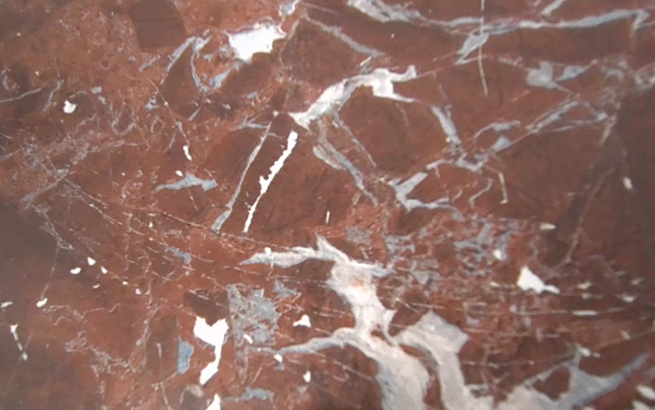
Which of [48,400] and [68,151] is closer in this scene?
[48,400]

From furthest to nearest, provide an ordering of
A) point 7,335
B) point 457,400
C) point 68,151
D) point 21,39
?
point 21,39, point 68,151, point 7,335, point 457,400

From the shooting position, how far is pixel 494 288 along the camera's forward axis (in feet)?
0.355

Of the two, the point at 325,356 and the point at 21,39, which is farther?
the point at 21,39

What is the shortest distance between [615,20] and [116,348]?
0.179 meters

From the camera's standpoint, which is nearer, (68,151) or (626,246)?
(626,246)

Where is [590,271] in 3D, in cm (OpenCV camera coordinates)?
(6.7, 1.6, 10.7)

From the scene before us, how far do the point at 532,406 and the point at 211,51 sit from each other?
14.8 centimetres

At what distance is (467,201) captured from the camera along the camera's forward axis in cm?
11.8

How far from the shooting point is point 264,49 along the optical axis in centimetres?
14.9

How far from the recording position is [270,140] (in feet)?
0.441

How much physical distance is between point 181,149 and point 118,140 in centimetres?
2.7

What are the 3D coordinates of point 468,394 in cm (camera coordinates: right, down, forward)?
(3.5, 4.5, 9.9)

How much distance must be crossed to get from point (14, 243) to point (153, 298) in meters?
0.062

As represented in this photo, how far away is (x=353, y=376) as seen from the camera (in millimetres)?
104

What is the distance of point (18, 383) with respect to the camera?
0.115m

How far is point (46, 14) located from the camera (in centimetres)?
17.5

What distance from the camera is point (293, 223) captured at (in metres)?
0.122

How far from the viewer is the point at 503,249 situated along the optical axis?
111 millimetres

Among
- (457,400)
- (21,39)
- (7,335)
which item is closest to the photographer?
(457,400)

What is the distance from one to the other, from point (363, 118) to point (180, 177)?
0.065 meters

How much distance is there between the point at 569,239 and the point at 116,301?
5.25 inches

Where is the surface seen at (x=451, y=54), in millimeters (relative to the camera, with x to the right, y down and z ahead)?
(39, -45, 136)
